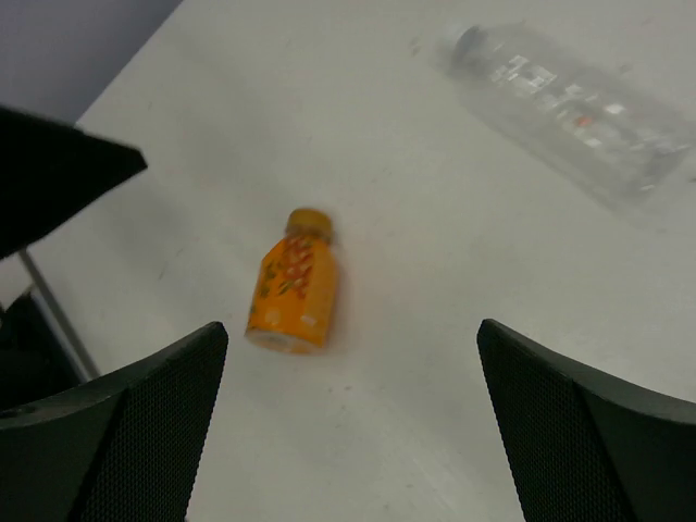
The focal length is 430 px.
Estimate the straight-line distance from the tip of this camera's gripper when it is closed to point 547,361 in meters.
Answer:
0.067

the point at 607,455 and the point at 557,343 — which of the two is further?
the point at 557,343

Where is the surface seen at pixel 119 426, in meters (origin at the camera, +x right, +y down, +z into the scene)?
(-0.046, 0.031, 0.081)

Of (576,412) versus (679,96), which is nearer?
(576,412)

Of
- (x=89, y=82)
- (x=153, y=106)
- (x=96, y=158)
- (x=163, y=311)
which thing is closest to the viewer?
(x=96, y=158)

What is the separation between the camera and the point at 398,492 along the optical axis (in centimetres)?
32.8

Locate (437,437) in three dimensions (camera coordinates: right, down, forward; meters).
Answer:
(0.062, 0.131, 0.328)

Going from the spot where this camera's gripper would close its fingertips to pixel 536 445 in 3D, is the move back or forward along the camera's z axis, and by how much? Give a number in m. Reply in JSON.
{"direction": "back", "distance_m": 0.046}

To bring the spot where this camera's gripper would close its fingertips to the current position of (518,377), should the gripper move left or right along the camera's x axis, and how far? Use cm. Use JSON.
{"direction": "right", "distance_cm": 4.5}

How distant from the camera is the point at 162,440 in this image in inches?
3.91

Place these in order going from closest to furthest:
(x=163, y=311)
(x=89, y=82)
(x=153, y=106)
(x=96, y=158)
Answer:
(x=96, y=158) < (x=163, y=311) < (x=153, y=106) < (x=89, y=82)

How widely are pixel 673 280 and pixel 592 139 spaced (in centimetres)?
12.4

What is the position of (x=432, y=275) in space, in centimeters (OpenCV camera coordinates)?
(6.3, 0.6, 35.6)

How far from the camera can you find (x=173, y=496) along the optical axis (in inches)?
4.16

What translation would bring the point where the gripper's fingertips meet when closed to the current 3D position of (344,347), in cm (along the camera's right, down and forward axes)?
(-0.9, 5.0, 21.7)

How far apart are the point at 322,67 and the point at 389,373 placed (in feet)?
1.017

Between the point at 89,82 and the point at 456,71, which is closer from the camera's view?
the point at 456,71

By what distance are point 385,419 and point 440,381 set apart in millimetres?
54

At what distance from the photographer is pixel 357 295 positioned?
372 mm

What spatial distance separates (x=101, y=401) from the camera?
0.080 metres

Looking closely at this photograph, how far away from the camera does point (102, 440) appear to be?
3.00 inches

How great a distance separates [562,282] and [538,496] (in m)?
0.254

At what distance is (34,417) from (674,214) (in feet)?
1.251

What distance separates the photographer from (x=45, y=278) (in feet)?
1.617

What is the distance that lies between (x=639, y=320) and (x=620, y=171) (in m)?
0.115

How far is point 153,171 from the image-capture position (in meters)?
0.477

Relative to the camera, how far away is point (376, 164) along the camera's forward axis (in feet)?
1.292
